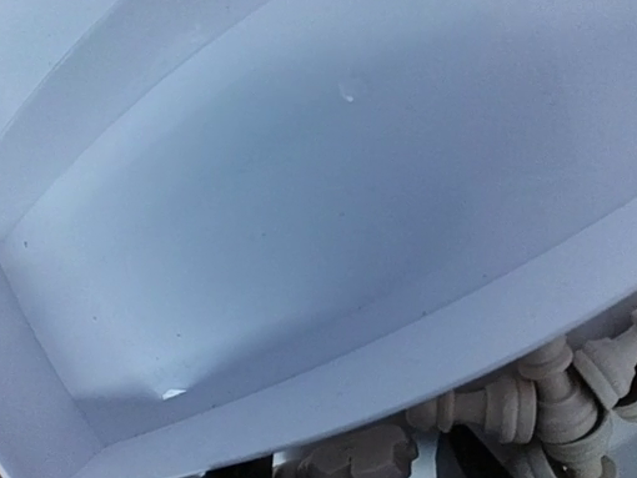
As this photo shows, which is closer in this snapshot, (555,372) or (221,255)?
(555,372)

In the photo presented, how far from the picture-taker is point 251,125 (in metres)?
0.089

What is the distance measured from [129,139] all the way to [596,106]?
107 millimetres

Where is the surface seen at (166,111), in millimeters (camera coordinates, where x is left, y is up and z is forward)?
(36, 30, 93)

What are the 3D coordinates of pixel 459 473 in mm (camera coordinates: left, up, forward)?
(-28, -49, 75)

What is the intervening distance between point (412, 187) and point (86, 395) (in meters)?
0.118

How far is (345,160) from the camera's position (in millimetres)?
86

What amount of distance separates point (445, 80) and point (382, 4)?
0.068 ft

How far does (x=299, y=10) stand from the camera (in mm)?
82

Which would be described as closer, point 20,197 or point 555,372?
point 555,372

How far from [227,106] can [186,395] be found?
0.247 ft

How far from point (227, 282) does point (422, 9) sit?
0.242 ft

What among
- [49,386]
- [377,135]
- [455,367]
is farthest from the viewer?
[49,386]

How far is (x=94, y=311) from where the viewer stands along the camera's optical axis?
110mm

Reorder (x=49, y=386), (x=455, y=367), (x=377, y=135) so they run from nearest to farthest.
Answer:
1. (x=455, y=367)
2. (x=377, y=135)
3. (x=49, y=386)

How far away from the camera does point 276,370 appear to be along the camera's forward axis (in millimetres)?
99

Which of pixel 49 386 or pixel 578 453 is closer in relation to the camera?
pixel 578 453

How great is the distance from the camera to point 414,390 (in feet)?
0.209

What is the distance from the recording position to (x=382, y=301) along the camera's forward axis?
0.089m

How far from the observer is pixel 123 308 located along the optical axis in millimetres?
107

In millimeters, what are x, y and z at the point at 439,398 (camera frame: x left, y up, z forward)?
(-25, -34, 83)

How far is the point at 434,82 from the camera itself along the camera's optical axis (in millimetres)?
78

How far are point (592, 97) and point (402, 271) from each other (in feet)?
0.180
